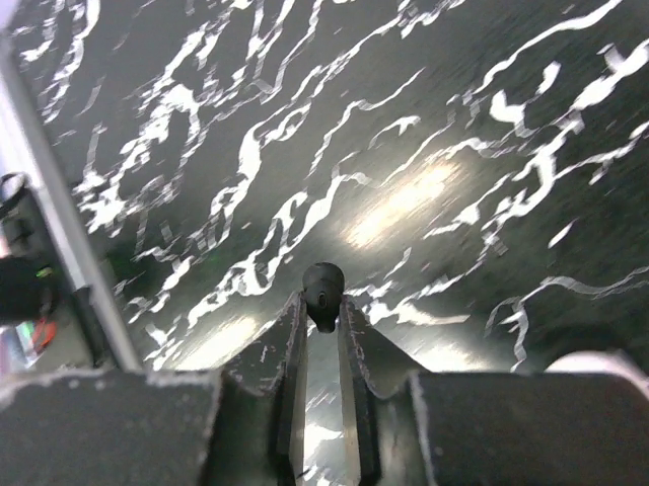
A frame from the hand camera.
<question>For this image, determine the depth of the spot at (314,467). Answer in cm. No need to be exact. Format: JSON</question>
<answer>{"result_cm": 24}</answer>
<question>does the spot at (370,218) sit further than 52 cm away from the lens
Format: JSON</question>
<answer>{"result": false}</answer>
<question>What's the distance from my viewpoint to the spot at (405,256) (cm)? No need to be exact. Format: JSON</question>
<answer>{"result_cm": 21}</answer>
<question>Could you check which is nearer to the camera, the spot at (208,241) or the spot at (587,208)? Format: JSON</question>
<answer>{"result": "spot at (587,208)"}</answer>
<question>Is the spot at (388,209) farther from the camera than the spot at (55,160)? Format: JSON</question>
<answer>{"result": false}</answer>
